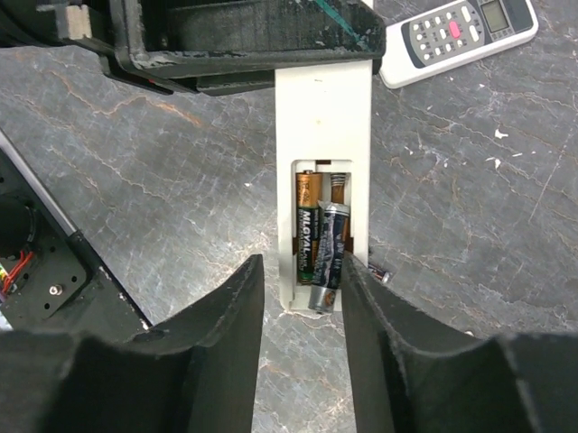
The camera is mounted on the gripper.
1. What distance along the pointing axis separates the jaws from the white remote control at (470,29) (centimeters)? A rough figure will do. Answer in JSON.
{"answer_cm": 25}
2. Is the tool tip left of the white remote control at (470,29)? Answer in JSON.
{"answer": true}
